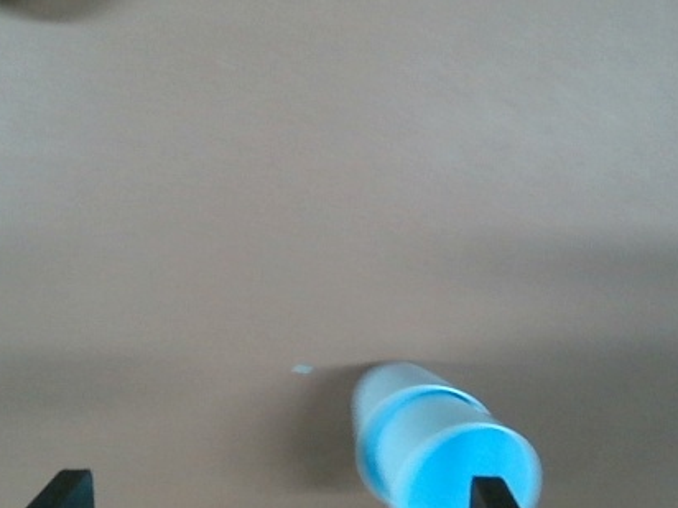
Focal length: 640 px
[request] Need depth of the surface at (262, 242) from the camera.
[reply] 16.1 inches
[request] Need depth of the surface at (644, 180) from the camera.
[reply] 17.1 inches
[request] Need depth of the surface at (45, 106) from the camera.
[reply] 15.0 inches
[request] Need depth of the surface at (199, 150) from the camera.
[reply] 15.6 inches
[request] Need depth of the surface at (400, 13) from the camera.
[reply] 15.8 inches
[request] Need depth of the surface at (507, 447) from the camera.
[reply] 11.8 inches
